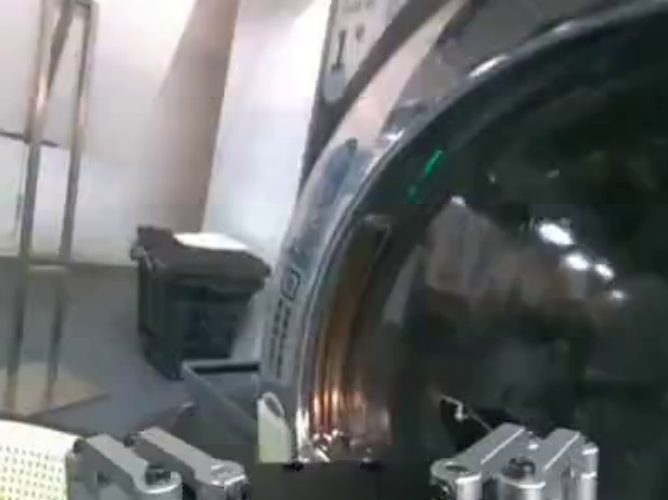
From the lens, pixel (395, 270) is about 40.7 centimeters away.
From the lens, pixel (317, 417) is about 39.9 centimeters away.
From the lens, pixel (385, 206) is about 36.8 centimeters away.
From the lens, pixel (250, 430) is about 103.7 centimeters away.
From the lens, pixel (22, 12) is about 126.2 centimeters away.
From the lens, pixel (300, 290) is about 38.9 centimeters away.
